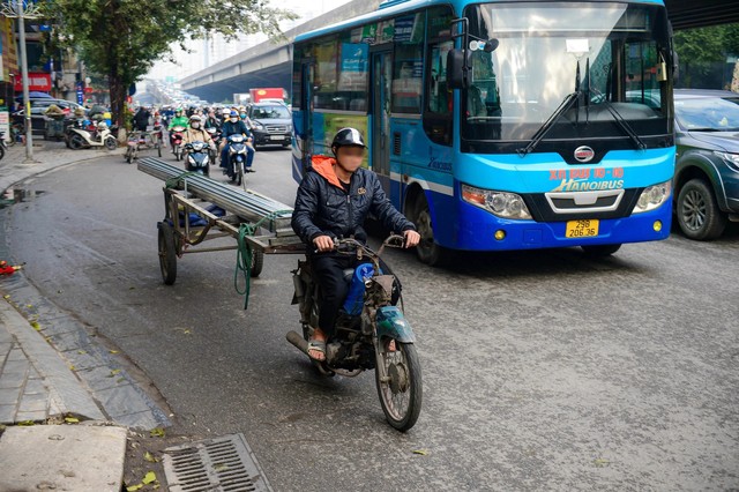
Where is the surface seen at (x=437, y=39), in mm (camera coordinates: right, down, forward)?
(717, -2189, 9219)

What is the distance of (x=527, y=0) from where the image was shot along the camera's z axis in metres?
8.53

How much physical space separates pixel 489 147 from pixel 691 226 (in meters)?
4.31

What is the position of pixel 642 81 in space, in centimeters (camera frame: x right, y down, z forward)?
(279, -168, 886)

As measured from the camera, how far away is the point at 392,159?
10469mm

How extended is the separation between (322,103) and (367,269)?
8661 millimetres

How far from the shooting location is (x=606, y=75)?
8672mm

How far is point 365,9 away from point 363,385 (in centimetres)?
3618

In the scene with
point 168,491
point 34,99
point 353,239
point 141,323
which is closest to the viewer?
point 168,491

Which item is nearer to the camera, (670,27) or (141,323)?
(141,323)

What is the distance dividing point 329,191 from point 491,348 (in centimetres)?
187

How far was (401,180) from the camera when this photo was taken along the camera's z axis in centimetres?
1020

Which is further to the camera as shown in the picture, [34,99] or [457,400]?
[34,99]

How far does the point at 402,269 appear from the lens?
368 inches

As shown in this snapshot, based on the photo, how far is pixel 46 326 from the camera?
7.21 metres

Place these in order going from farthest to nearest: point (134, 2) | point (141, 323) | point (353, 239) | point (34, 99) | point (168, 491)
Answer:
point (34, 99) > point (134, 2) > point (141, 323) > point (353, 239) > point (168, 491)

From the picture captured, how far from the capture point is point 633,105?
8805 mm

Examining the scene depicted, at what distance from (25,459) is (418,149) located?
6.27m

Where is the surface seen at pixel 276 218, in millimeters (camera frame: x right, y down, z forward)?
(-660, -193, 6168)

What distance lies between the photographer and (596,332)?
6.80 meters

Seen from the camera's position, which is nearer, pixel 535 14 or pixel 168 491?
pixel 168 491

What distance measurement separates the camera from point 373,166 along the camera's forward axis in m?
11.3

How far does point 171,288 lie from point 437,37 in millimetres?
3806
